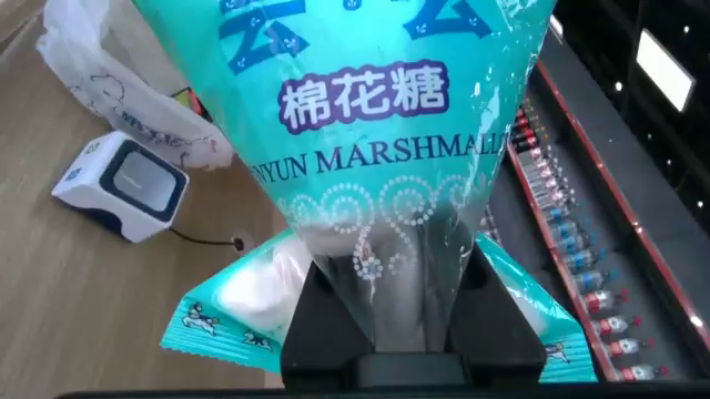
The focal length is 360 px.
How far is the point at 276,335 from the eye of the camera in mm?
103

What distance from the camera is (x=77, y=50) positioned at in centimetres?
42.4

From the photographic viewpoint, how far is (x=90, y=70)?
434mm

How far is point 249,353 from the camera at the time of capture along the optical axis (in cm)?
10.5

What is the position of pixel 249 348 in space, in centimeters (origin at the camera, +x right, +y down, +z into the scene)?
(-3.0, 4.3, 10.5)

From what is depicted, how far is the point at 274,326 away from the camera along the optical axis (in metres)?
0.101

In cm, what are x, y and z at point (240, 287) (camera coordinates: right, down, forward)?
(-3.2, 2.5, 10.3)

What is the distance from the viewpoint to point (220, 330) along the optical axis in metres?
0.102

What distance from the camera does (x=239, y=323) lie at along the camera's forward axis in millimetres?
102

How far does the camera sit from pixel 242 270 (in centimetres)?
10.5

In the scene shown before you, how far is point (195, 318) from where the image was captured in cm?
10.1

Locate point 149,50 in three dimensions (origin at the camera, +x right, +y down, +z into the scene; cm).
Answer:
(-33.1, -24.6, 57.9)
